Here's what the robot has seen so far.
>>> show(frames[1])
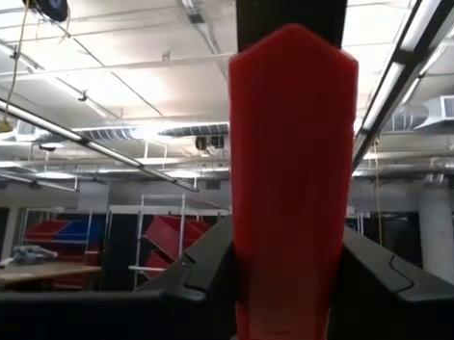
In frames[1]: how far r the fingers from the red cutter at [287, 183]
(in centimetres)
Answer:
4.3 centimeters
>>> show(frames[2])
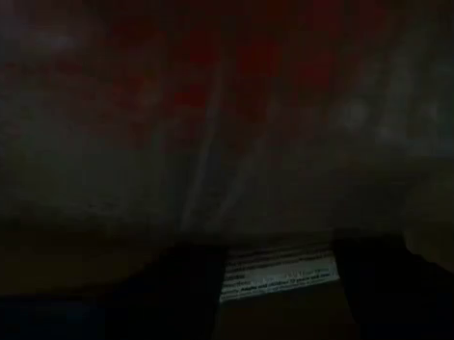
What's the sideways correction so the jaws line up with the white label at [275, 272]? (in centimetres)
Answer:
0.3 centimeters left
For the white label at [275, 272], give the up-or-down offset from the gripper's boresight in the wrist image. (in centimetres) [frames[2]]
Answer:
1.0 centimeters down
